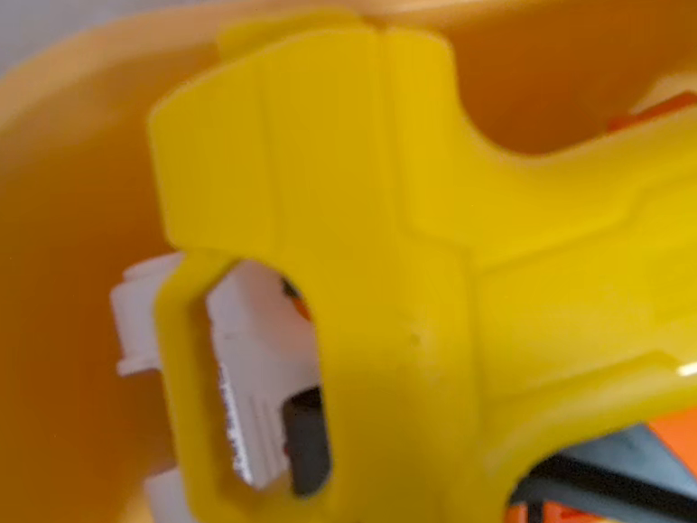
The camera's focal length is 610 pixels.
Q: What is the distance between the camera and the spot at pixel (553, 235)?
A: 5.9 centimetres
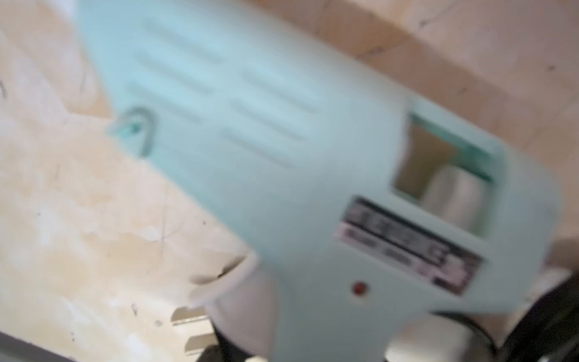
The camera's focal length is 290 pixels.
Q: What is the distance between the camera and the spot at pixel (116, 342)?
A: 11.7 centimetres
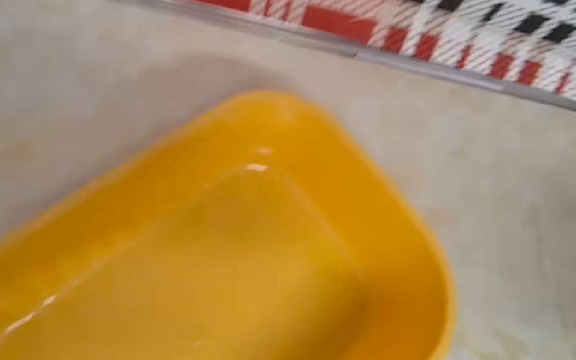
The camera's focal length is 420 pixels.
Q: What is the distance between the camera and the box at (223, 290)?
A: 25.1 centimetres
